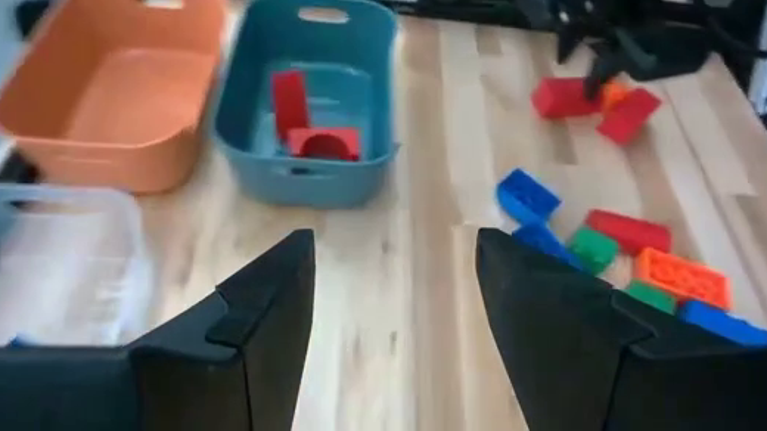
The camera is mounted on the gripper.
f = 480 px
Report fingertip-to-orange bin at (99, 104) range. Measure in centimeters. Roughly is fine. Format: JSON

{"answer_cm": 43}

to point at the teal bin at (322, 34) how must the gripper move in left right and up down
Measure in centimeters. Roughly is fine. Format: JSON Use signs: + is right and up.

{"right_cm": -4, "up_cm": 2}

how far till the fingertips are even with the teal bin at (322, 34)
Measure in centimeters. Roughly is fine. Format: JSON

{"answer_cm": 41}

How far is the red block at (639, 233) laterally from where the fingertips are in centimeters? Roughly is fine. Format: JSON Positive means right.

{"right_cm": 23}

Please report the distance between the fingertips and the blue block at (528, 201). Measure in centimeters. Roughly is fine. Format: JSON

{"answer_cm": 33}

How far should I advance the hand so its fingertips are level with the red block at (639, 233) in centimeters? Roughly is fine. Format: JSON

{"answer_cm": 26}

